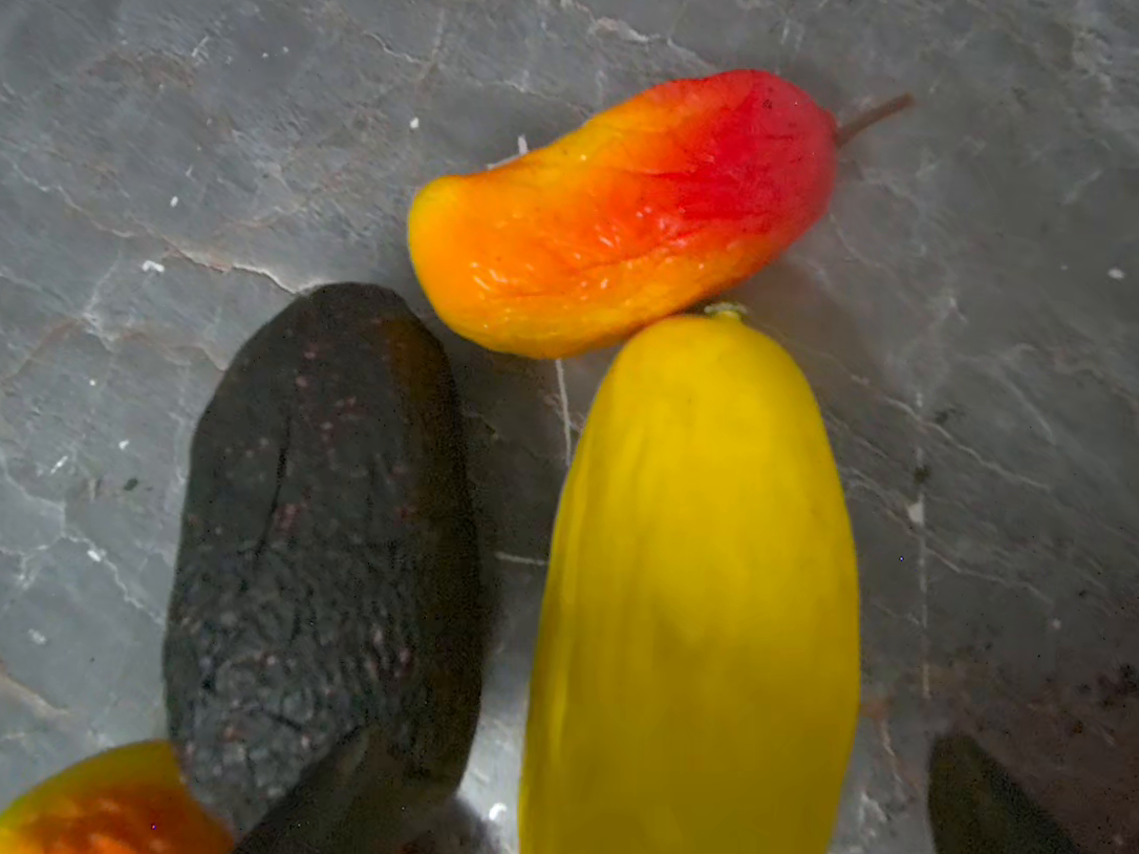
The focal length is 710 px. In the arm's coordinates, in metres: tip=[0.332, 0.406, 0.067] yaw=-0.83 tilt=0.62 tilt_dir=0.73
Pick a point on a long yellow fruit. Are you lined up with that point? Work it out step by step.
Long yellow fruit: pixel (693, 694)
Spot straight below the gripper: (667, 724)
Offset right in the image ~ 0.003 m
Offset up in the image ~ 0.004 m
Image right, in the arm's axes = (cos(yaw), sin(yaw)) = (cos(-0.83), sin(-0.83)) = (0.675, -0.738)
Image up, in the arm's axes = (-sin(yaw), cos(yaw)) = (0.738, 0.675)
Move = offset right * image right + offset up * image up = 0.003 * (0.675, -0.738) + 0.004 * (0.738, 0.675) = (0.005, 0.000) m
New position = tip + move = (0.332, 0.406) + (0.005, 0.000) = (0.337, 0.406) m
Length of the move = sqrt(0.005**2 + 0.000**2) = 0.005 m
Lined up (within 0.02 m)? 0.005 < 0.02, so yes
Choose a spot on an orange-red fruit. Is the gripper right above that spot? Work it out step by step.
Orange-red fruit: pixel (616, 226)
Spot straight below the gripper: (667, 724)
Offset right in the image ~ -0.009 m
Offset up in the image ~ 0.075 m
Image right, in the arm's axes = (cos(yaw), sin(yaw)) = (cos(-0.83), sin(-0.83)) = (0.675, -0.738)
Image up, in the arm's axes = (-sin(yaw), cos(yaw)) = (0.738, 0.675)
Move = offset right * image right + offset up * image up = -0.009 * (0.675, -0.738) + 0.075 * (0.738, 0.675) = (0.049, 0.057) m
New position = tip + move = (0.332, 0.406) + (0.049, 0.057) = (0.381, 0.463) m
Length of the move = sqrt(0.049**2 + 0.057**2) = 0.075 m
Lined up (within 0.02 m)? 0.075 >= 0.02, so no
